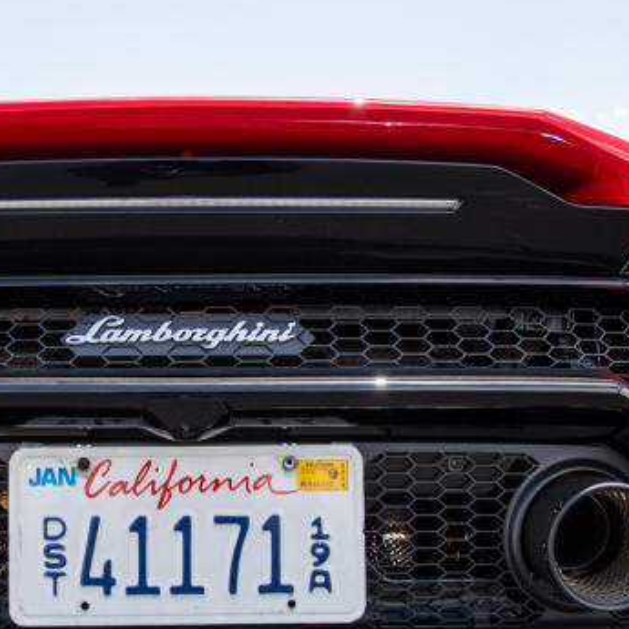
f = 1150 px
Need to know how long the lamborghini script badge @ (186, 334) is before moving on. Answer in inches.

It comes to about 10 inches.

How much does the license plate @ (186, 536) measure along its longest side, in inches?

I make the license plate @ (186, 536) about 14 inches.

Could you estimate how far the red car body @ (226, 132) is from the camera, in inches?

The camera is 45 inches from the red car body @ (226, 132).

